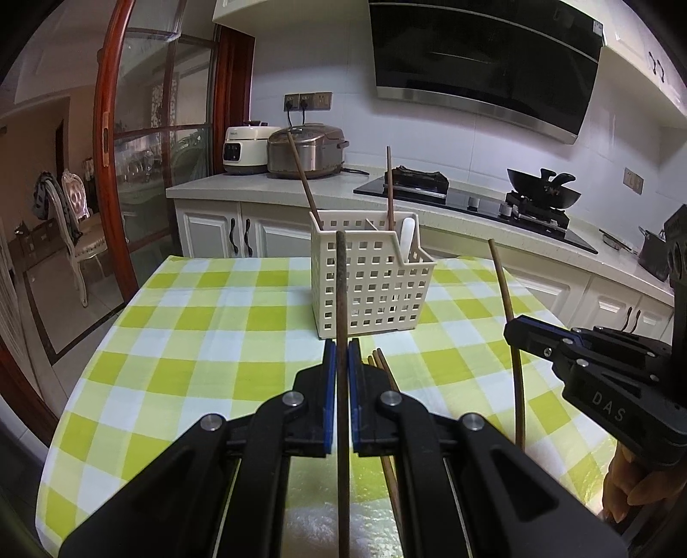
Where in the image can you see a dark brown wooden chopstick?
(341, 292)

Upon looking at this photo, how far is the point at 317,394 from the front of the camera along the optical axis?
85 millimetres

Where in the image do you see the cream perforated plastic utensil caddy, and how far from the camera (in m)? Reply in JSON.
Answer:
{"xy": [369, 283], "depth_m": 0.304}

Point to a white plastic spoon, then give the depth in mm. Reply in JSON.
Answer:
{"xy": [409, 236], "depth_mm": 345}

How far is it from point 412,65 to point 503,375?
105.5cm

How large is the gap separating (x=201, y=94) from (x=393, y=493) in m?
1.615

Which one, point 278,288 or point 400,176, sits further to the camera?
point 400,176

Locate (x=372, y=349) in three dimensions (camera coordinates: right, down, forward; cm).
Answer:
(3.8, 8.5, 32.8)

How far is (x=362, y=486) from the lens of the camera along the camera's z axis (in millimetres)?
175

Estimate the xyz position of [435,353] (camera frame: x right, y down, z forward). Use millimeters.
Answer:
(121, 93, 323)

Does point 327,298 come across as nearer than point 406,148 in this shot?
Yes

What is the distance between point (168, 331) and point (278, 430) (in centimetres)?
34.3

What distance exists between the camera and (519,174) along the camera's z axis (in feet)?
2.230

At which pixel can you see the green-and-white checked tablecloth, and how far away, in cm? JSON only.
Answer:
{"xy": [193, 326], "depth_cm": 33.2}

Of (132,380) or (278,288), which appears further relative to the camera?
(278,288)

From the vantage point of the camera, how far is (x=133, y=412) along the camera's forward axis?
19.5 cm

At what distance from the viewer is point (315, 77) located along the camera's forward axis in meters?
1.003

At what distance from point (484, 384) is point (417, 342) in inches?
4.29

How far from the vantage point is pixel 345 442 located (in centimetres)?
10.2

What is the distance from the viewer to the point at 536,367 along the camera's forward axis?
29.3 centimetres

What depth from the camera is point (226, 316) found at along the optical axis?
36.2 centimetres
